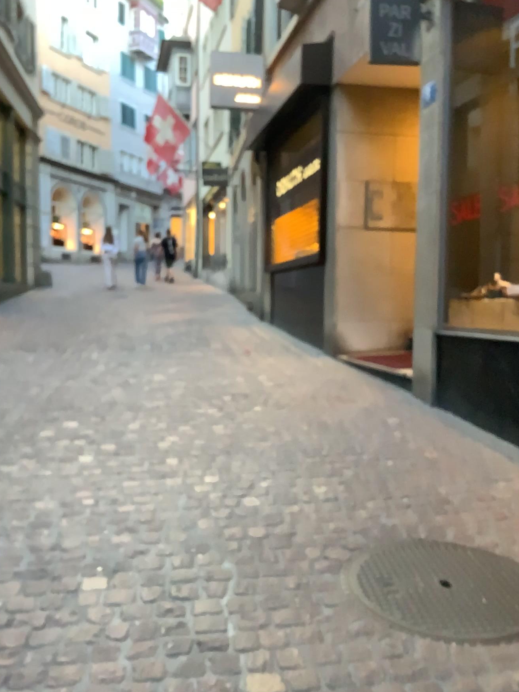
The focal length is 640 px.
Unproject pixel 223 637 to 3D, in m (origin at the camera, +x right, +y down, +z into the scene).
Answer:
(-0.11, 0.90, 2.00)

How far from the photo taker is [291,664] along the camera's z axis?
187 cm

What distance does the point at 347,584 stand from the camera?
2311mm

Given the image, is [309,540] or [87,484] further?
[87,484]

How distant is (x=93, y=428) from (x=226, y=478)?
125 cm

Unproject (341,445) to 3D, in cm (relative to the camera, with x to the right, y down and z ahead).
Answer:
(49, 60, 386)

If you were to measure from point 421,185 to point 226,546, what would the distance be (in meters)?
3.35

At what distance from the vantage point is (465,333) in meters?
4.29

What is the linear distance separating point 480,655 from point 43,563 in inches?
61.0

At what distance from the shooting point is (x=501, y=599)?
87.9 inches

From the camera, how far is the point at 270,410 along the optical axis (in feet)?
15.2

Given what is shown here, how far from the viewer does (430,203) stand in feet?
15.7

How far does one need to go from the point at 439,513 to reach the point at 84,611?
5.29ft

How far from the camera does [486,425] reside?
4.13m

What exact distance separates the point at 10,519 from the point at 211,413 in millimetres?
1922

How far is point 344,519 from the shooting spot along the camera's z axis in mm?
2854

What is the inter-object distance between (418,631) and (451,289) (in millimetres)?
3216

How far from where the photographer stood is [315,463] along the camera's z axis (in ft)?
11.6

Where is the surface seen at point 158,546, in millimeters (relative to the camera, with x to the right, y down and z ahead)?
(-403, 799, 2572)
